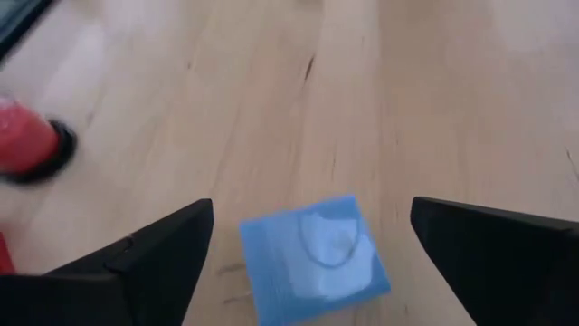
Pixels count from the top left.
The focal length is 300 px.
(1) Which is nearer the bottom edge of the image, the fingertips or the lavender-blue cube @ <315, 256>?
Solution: the lavender-blue cube @ <315, 256>
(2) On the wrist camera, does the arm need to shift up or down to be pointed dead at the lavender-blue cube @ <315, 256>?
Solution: down
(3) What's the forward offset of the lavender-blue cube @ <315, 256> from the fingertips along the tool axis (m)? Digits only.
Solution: 0.006
